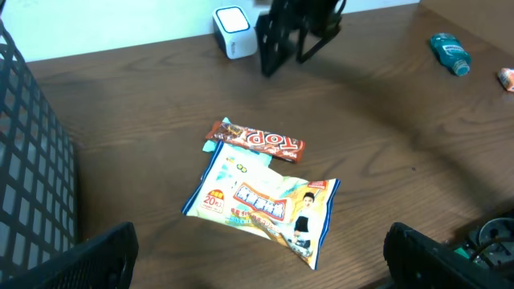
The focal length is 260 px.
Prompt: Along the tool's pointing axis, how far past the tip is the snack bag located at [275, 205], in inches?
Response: 9.7 inches.

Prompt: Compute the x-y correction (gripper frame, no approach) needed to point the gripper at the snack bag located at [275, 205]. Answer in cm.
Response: Right: 2.6 centimetres, then down: 18.7 centimetres.

